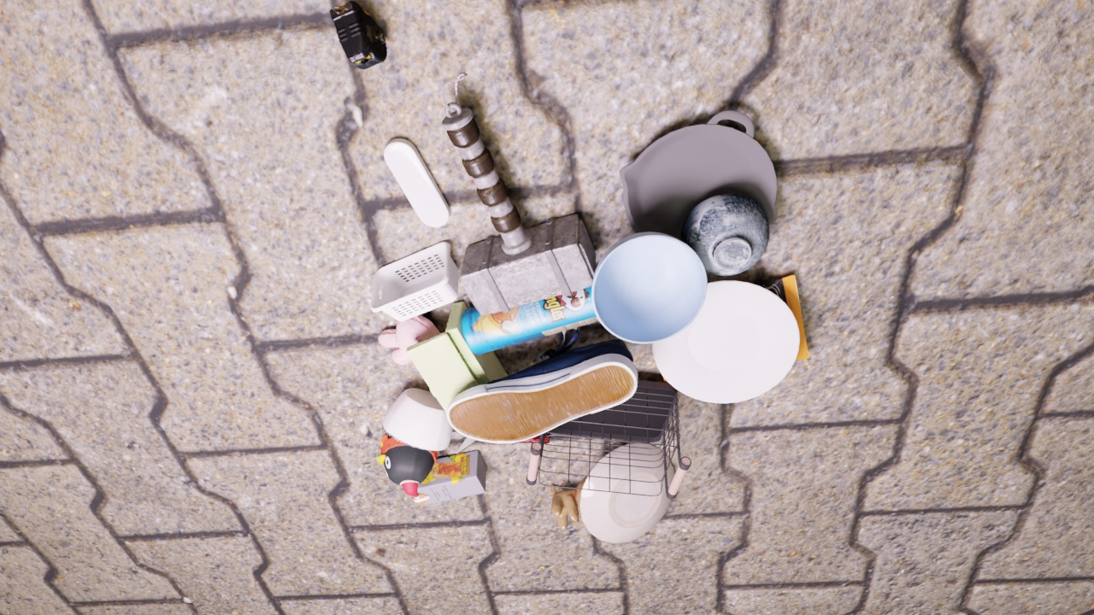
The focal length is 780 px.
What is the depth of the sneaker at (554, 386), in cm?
116.8
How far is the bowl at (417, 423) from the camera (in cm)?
127.1
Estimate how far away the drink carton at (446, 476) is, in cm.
139.6
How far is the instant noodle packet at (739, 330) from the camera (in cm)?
117.0
